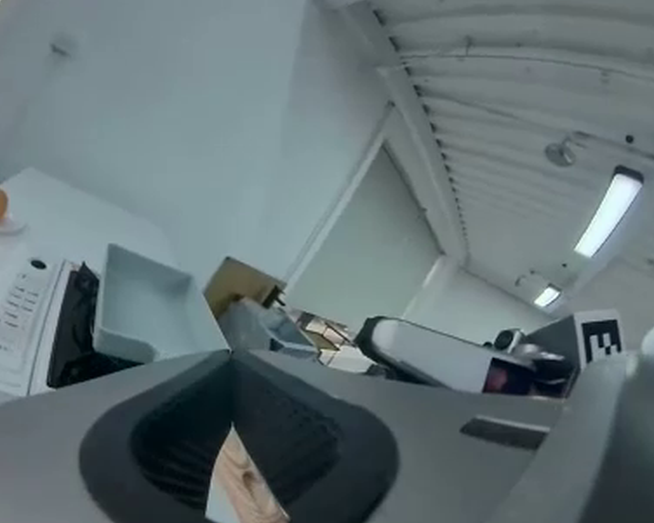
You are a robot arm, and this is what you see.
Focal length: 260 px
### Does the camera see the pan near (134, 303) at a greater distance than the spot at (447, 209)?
nope

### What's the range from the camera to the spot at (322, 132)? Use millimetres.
About 1632 mm.

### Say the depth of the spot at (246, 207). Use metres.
Roughly 1.471 m from the viewpoint.

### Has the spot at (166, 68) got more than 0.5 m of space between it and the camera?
yep

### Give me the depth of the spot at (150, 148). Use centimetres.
Around 93.7 cm.

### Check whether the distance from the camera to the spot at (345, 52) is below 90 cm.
nope

